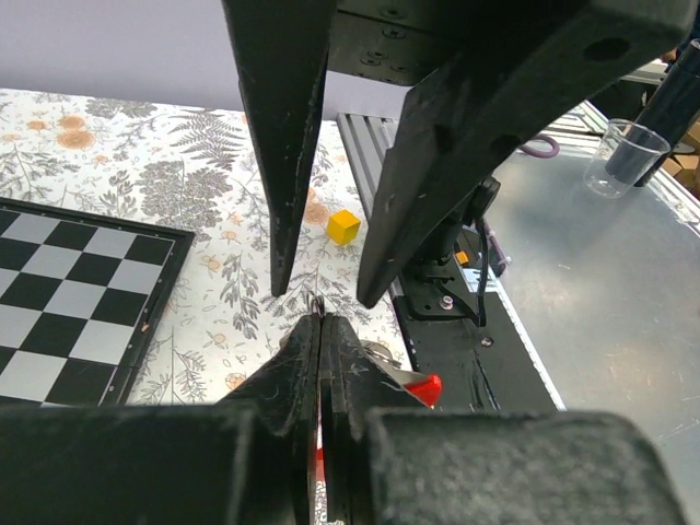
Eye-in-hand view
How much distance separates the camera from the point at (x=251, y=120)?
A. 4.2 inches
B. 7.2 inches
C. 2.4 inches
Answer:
A. 4.2 inches
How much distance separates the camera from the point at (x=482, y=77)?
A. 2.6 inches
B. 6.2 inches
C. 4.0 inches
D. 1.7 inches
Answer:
C. 4.0 inches
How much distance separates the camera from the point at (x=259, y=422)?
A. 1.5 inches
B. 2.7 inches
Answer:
A. 1.5 inches
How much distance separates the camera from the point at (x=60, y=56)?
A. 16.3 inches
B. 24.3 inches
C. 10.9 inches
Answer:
B. 24.3 inches
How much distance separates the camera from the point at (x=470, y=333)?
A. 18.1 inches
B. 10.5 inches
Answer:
A. 18.1 inches
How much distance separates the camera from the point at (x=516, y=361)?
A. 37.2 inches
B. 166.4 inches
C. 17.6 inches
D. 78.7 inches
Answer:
C. 17.6 inches
